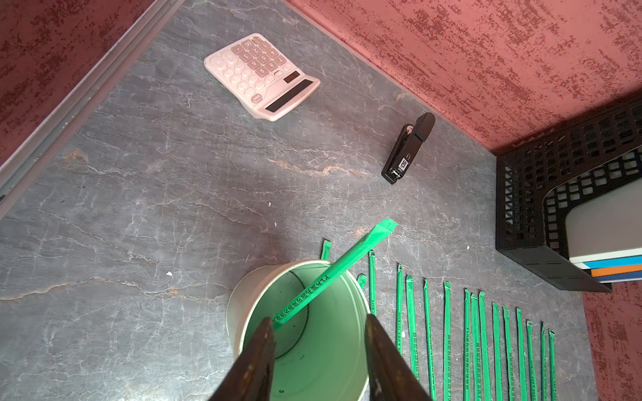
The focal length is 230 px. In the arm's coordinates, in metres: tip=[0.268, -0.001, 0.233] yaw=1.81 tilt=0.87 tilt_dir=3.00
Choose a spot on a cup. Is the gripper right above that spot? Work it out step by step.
Cup: at (326, 357)
Going straight down, the gripper lands at: (248, 294)
Error right in the picture ≈ 0.067 m
Error up in the picture ≈ -0.050 m
Picture right, in the arm's axes = (cos(yaw), sin(yaw)) = (cos(1.81), sin(1.81)) = (-0.237, 0.972)
Picture up, in the arm's axes = (-sin(yaw), cos(yaw)) = (-0.972, -0.237)
Move = error right · picture right + error up · picture up = 0.067 · (-0.237, 0.972) + (-0.050) · (-0.972, -0.237) = (0.033, 0.077) m
Goal = tip + move = (0.268, -0.001) + (0.033, 0.077) = (0.301, 0.076) m
Distance to move = √(0.033² + 0.077²) = 0.084 m
Lined up (within 0.02 m)? 0.084 ≥ 0.02, so no
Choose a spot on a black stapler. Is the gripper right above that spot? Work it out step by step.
Black stapler: at (408, 149)
Going straight down, the gripper lands at: (248, 294)
Error right in the picture ≈ 0.259 m
Error up in the picture ≈ 0.229 m
Picture right, in the arm's axes = (cos(yaw), sin(yaw)) = (cos(1.81), sin(1.81)) = (-0.237, 0.972)
Picture up, in the arm's axes = (-sin(yaw), cos(yaw)) = (-0.972, -0.237)
Move = error right · picture right + error up · picture up = 0.259 · (-0.237, 0.972) + 0.229 · (-0.972, -0.237) = (-0.284, 0.197) m
Goal = tip + move = (0.268, -0.001) + (-0.284, 0.197) = (-0.016, 0.196) m
Distance to move = √((-0.284)² + 0.197²) = 0.346 m
Lined up (within 0.02 m)? 0.346 ≥ 0.02, so no
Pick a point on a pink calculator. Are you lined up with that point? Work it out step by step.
Pink calculator: at (260, 76)
Going straight down, the gripper lands at: (248, 294)
Error right in the picture ≈ -0.014 m (measured in the arm's xy plane; from this camera angle, the point appears right of the landing spot)
Error up in the picture ≈ 0.299 m
Picture right, in the arm's axes = (cos(yaw), sin(yaw)) = (cos(1.81), sin(1.81)) = (-0.237, 0.972)
Picture up, in the arm's axes = (-sin(yaw), cos(yaw)) = (-0.972, -0.237)
Move = error right · picture right + error up · picture up = -0.014 · (-0.237, 0.972) + 0.299 · (-0.972, -0.237) = (-0.287, -0.084) m
Goal = tip + move = (0.268, -0.001) + (-0.287, -0.084) = (-0.019, -0.085) m
Distance to move = √((-0.287)² + (-0.084)²) = 0.299 m
Lined up (within 0.02 m)? 0.299 ≥ 0.02, so no
